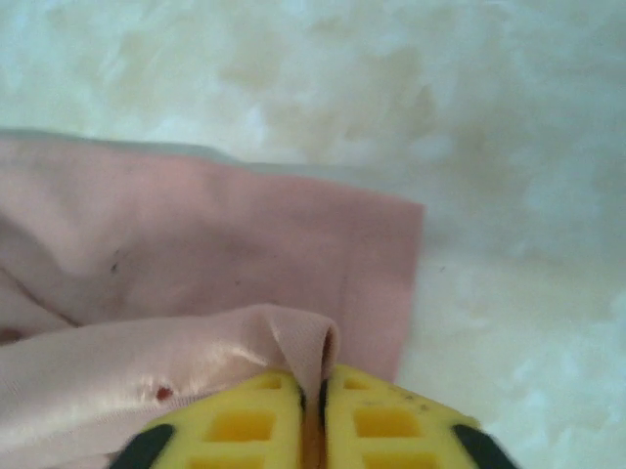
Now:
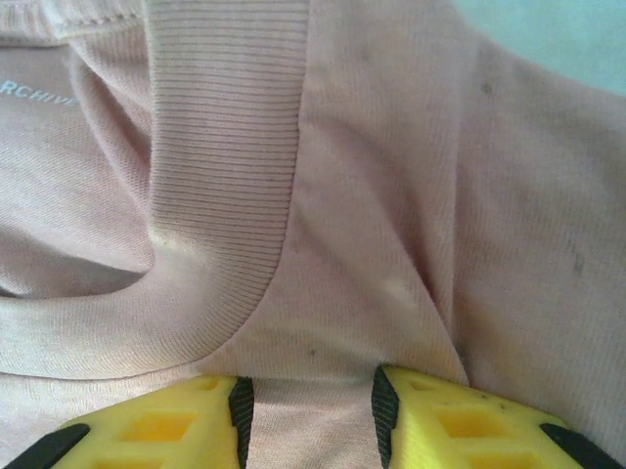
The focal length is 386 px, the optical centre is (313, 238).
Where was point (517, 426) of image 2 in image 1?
on the gripper
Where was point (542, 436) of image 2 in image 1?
on the gripper
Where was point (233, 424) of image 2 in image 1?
on the gripper
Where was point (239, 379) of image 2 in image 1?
on the gripper
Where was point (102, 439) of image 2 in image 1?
on the gripper
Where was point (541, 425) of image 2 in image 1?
on the gripper
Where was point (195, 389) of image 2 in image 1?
on the gripper
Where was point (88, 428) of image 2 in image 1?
on the gripper
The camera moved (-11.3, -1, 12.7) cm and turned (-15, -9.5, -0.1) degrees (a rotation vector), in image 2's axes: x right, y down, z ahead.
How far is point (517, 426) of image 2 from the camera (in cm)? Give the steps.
In image 1: it moves with the camera, so can't triangulate
Depth by eye: about 6.3 cm
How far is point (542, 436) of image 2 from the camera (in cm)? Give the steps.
In image 1: it moves with the camera, so can't triangulate
Depth by eye: about 6.0 cm
